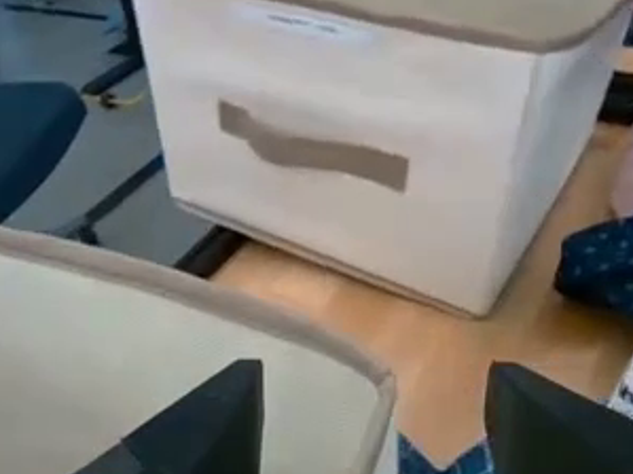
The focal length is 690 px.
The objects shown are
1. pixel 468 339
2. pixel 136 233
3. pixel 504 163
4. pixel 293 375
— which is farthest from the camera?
pixel 136 233

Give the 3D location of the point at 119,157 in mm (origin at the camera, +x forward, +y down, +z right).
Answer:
(2757, -317, -793)

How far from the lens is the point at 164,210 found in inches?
95.07

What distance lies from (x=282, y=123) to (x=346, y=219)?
82mm

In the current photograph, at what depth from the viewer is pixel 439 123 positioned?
0.418 meters

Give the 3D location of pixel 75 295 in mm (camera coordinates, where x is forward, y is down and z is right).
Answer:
(242, 21, -87)

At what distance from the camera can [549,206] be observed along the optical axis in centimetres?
56.9

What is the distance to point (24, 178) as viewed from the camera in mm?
1493

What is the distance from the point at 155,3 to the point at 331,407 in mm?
352

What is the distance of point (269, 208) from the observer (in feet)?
1.765

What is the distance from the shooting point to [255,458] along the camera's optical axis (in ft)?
0.313

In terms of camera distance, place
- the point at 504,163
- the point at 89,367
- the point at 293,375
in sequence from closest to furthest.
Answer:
the point at 293,375 < the point at 89,367 < the point at 504,163

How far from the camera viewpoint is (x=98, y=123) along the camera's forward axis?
301.6 centimetres

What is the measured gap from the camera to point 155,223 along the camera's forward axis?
2358 millimetres

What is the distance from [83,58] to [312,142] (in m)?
3.467

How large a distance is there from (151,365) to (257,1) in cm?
26.8

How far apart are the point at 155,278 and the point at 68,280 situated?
0.126ft

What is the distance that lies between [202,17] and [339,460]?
1.088ft

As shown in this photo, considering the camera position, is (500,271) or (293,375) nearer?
(293,375)

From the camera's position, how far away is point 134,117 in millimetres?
3024

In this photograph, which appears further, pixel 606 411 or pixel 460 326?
pixel 460 326

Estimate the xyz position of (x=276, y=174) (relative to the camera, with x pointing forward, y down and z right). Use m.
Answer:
(0.512, -0.046, -0.030)

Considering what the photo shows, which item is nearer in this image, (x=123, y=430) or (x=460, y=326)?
(x=123, y=430)
